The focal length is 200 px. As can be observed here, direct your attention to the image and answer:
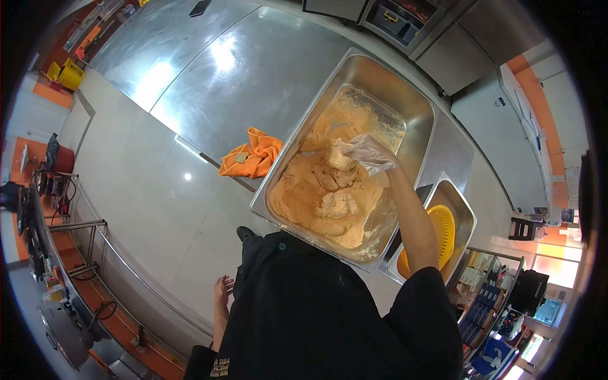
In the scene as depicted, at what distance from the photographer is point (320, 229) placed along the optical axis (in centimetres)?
52.5

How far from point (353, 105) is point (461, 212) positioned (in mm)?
509

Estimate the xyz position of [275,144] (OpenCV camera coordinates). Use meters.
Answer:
(-0.058, -0.149, 0.525)

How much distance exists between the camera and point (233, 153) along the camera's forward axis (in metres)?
0.523

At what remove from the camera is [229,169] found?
20.64 inches

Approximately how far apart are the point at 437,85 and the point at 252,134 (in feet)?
6.663

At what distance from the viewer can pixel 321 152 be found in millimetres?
558

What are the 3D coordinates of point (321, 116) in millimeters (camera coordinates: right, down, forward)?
(74, -245, 540)

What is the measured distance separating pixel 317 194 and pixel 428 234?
0.313 metres

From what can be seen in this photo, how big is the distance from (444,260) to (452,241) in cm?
6.5

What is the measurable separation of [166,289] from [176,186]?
91.5cm

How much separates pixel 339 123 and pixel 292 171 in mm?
225

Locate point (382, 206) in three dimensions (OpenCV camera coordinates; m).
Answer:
(0.241, 0.022, 0.515)

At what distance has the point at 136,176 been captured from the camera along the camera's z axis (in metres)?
1.264

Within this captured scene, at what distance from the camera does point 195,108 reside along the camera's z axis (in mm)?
531

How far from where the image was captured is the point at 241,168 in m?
0.514

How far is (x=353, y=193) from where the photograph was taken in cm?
54.3

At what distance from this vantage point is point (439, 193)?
18.63 inches
